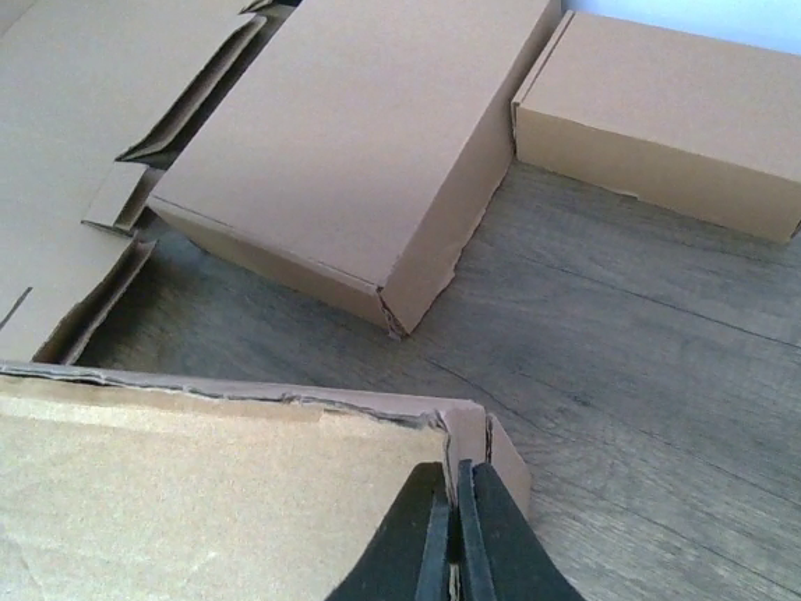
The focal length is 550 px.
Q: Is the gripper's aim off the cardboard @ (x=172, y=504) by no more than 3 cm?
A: No.
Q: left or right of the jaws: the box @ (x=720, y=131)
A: Looks like right.
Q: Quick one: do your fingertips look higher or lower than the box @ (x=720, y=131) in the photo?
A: In the photo, the fingertips appear lower than the box @ (x=720, y=131).
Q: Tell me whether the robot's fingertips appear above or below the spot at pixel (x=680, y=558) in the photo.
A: In the photo, the robot's fingertips are above the spot at pixel (x=680, y=558).
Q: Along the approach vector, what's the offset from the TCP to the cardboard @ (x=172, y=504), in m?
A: 0.029 m from the fingertips.
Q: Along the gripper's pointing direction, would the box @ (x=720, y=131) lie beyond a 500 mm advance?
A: No.
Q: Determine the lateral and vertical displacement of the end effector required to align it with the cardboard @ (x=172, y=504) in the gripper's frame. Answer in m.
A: Go 0.070 m to the left and 0.033 m down.
